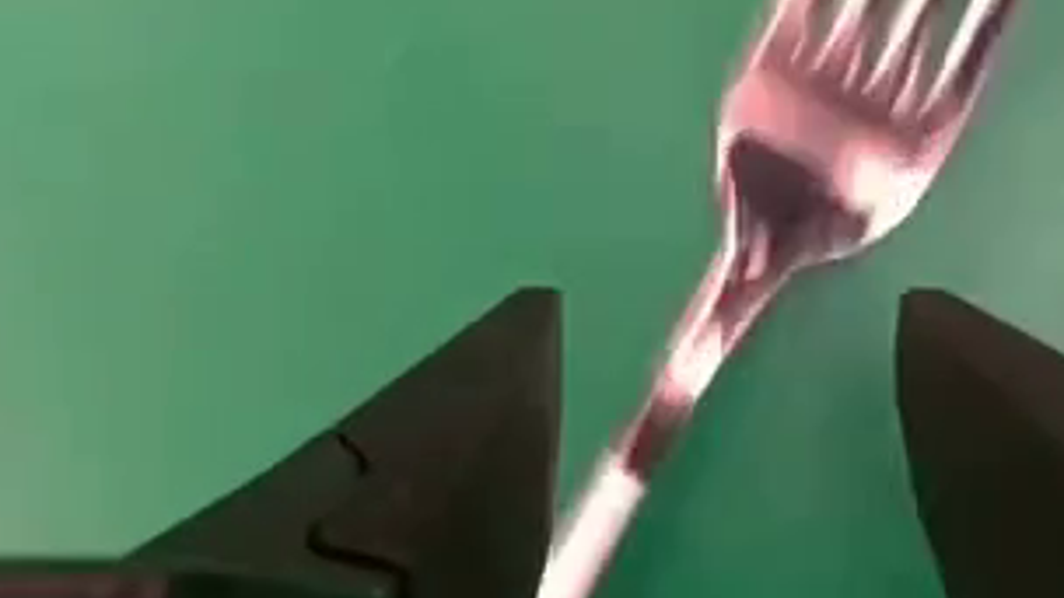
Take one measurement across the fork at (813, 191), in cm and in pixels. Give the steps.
Physical size ≈ 2.2 cm
Edge pixels: (716, 149), (892, 226)
Apparent size = √((892 - 716)² + (226 - 149)²) = 192 px
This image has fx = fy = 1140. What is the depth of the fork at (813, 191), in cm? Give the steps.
Distance from the camera = focal length · physical size / apparent size = 1140 · 2.2 / 192 = 13.1 cm
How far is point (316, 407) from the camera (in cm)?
13.3
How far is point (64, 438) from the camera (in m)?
0.137
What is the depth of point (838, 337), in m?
0.126
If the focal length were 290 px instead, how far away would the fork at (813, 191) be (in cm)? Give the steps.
Distance from the camera = focal length · physical size / apparent size = 290 · 2.2 / 192 = 3.3 cm
